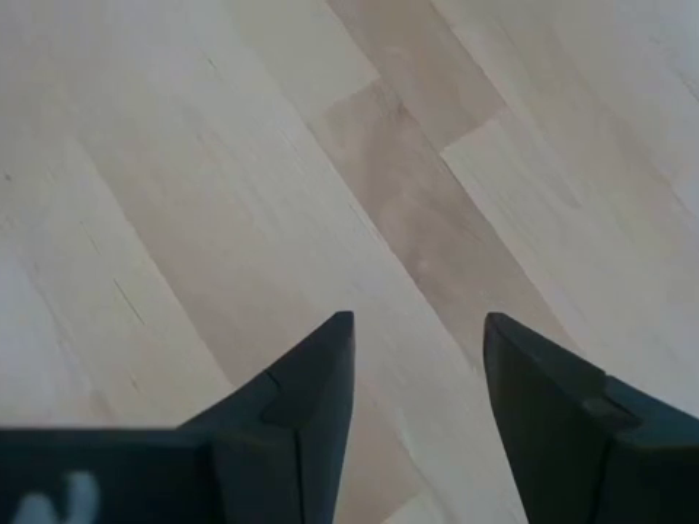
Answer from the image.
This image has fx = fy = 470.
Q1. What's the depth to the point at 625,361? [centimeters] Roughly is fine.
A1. 22

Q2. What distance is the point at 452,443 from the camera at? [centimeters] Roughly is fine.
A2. 20

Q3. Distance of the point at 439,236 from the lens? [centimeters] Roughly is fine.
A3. 22

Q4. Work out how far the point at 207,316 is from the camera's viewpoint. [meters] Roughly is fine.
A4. 0.21

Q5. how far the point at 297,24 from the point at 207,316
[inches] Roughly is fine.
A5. 6

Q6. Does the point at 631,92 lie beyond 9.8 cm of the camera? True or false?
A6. True

